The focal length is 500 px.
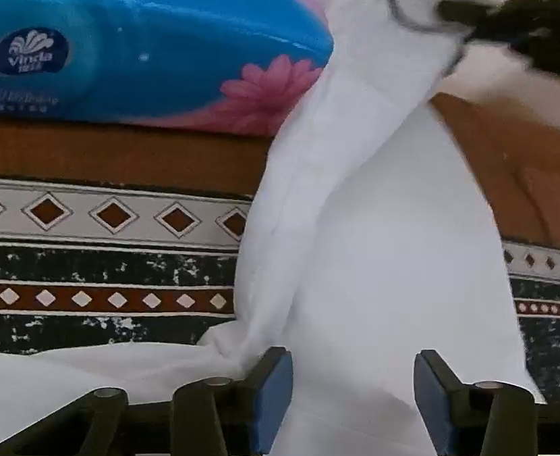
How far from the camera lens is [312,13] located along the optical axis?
0.602 feet

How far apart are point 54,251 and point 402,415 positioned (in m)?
0.129

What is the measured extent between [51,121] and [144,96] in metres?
0.037

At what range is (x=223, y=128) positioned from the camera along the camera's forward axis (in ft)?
0.661

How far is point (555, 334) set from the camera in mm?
256

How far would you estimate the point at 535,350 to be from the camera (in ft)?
0.783

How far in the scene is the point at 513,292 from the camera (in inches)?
10.02

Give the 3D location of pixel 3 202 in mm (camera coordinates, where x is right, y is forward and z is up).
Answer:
(-91, 148, 9)

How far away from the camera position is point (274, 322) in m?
0.162

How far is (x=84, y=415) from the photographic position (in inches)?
3.52

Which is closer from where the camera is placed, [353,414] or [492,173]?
[353,414]

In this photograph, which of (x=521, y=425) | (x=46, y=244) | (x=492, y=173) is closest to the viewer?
(x=521, y=425)

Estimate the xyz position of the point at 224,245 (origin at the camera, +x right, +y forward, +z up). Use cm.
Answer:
(-2.0, 18.0, -0.6)

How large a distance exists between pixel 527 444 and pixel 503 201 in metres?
0.254

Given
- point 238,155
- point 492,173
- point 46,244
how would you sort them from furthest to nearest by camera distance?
point 492,173
point 238,155
point 46,244

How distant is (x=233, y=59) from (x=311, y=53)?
0.029 m

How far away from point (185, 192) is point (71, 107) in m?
0.053

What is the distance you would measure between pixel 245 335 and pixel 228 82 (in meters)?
0.090

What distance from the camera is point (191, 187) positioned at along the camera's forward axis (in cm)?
18.6

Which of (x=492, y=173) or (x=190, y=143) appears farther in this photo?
(x=492, y=173)

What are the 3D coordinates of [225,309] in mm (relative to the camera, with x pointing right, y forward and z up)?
(-19, 168, -27)

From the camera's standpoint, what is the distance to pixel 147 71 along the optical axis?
0.165m
